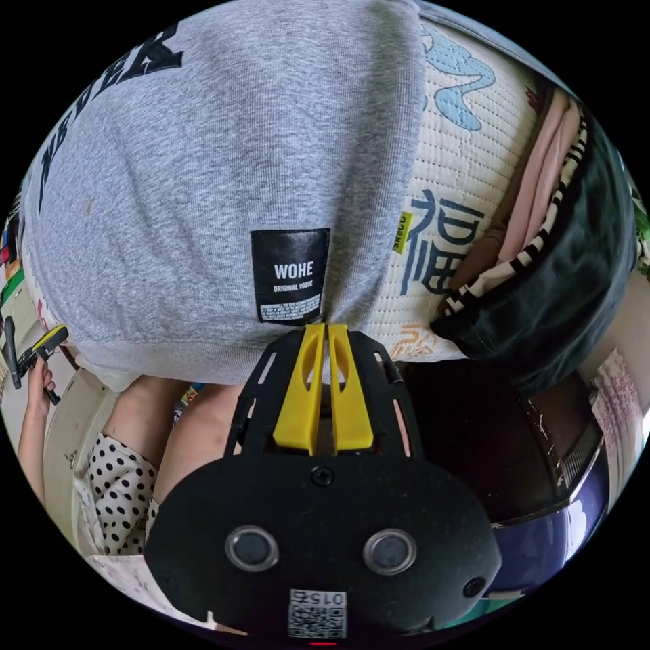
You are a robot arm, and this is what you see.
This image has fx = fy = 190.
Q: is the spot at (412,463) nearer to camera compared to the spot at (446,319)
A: yes
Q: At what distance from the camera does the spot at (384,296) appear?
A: 16.1cm
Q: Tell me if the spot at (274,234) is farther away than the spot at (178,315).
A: no
